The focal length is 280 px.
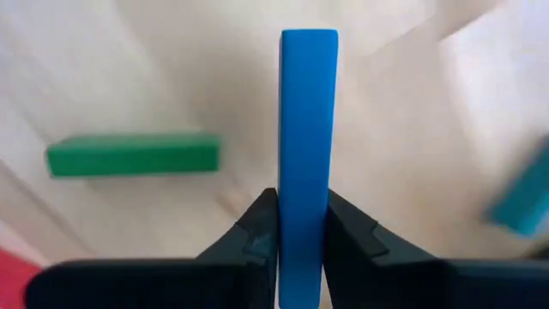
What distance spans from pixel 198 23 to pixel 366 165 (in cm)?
12.0

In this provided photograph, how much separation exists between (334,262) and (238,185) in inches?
3.44

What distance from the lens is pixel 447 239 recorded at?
194mm

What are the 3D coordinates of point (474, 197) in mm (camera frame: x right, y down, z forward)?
(134, 29, 185)

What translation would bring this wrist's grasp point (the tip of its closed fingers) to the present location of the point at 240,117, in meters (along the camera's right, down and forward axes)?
(-0.028, -0.039, 0.040)

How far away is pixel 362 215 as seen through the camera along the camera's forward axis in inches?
3.07

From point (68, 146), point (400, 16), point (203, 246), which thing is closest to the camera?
point (68, 146)

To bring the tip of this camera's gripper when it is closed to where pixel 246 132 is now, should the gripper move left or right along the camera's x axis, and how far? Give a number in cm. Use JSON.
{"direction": "left", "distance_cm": 2.5}

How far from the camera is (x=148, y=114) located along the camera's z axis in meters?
0.142

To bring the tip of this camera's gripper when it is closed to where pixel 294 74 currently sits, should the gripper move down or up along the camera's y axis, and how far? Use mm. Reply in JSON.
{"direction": "up", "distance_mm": 39}

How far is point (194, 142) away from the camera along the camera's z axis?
128 mm

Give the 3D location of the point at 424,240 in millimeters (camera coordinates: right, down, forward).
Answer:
(103, 59, 191)

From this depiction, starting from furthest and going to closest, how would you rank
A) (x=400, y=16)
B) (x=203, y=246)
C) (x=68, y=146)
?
(x=203, y=246), (x=400, y=16), (x=68, y=146)

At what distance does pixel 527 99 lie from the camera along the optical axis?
168 millimetres

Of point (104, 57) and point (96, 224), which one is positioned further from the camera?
point (96, 224)

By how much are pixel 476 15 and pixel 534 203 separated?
0.125 m

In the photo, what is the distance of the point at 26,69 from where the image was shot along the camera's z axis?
12.9cm

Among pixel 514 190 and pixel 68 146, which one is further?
pixel 514 190

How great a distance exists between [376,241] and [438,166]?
5.38 inches

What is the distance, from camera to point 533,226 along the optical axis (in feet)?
0.589

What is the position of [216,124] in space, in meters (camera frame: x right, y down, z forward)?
(-0.031, -0.016, 0.148)

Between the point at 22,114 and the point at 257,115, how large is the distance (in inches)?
4.51

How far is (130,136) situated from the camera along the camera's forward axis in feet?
0.473

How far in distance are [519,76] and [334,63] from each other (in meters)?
0.161

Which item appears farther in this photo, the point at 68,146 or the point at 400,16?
the point at 400,16

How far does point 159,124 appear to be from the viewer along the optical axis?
144mm

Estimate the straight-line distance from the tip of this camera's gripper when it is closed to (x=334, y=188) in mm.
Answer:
66
